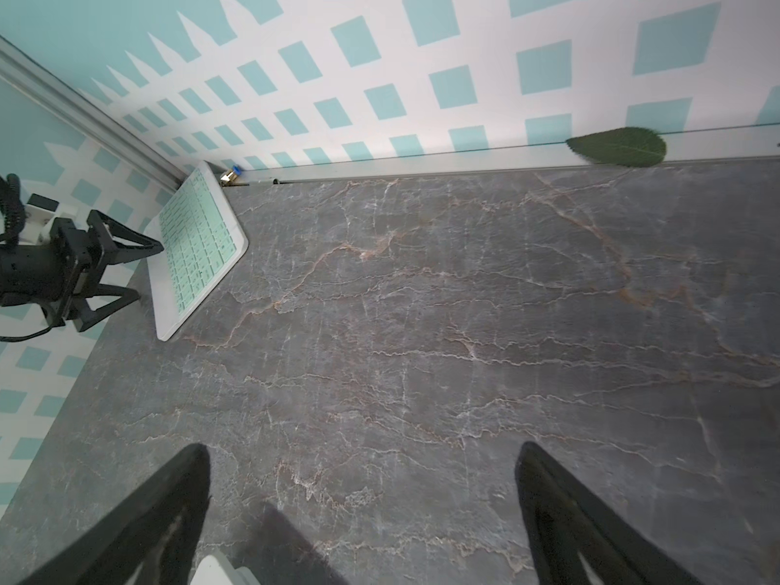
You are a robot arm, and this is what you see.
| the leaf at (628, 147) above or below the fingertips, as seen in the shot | above |
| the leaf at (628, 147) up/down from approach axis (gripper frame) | 6.6 cm up |
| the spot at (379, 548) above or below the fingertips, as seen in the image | below |
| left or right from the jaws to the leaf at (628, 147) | right |
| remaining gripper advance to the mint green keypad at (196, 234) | 35.6 cm |
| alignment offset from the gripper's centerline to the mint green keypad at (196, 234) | 22.6 cm to the left, 5.3 cm down |
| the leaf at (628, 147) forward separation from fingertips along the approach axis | 17.2 cm |
